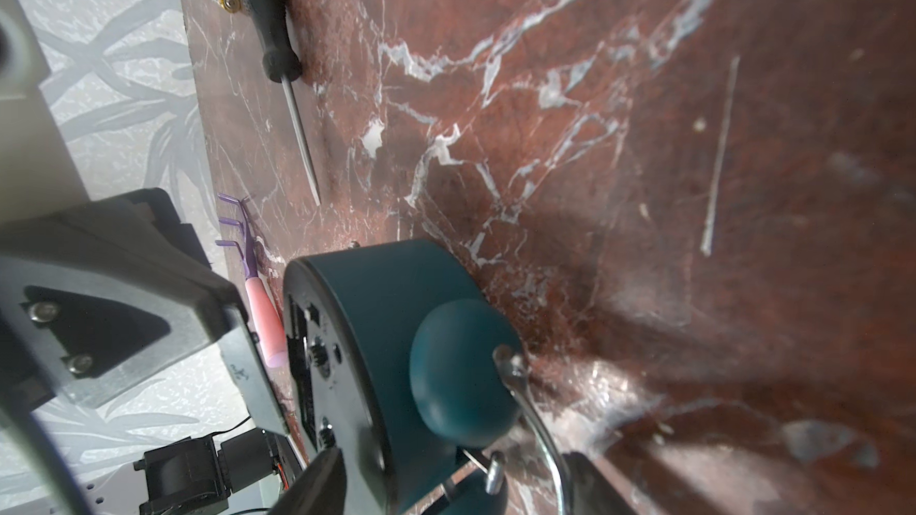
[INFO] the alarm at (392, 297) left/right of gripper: Left
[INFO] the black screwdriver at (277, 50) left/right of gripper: Left
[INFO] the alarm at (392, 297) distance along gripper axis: 2.7 cm
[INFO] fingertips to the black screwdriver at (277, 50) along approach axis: 17.1 cm
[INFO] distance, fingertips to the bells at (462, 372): 3.0 cm
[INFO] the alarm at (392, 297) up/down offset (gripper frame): 3.3 cm up
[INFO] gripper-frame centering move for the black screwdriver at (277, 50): 10.2 cm left, 10.2 cm up
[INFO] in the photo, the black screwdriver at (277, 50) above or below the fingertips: Above
